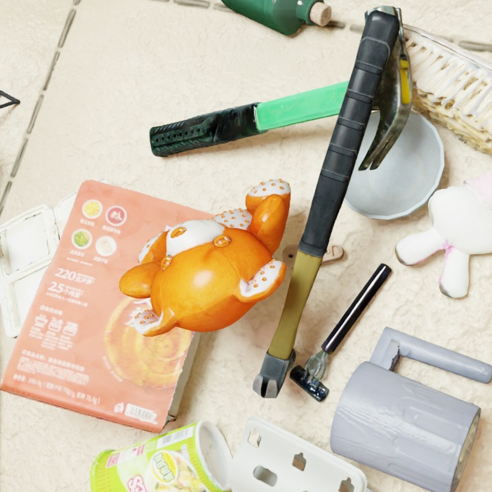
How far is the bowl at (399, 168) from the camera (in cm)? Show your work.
Opposite edges: (376, 112), (376, 219)
Actual size: about 10.1 cm
Size in the image = 219 - 112 = 107 px
Focal length: about 640 px
Depth = focal length * actual size / size in the image = 640 * 10.1 / 107 = 60.4 cm
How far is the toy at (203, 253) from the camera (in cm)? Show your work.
Opposite edges: (118, 287), (290, 201)
Actual size: about 16.5 cm
Size in the image = sqrt((290 - 118)^2 + (287 - 201)^2) = 192 px
Depth = focal length * actual size / size in the image = 640 * 16.5 / 192 = 55.0 cm
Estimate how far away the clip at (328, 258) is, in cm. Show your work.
Opposite edges: (281, 258), (344, 250)
Actual size: about 6.3 cm
Size in the image = sqrt((344 - 281)^2 + (258 - 250)^2) = 64 px
Depth = focal length * actual size / size in the image = 640 * 6.3 / 64 = 63.0 cm
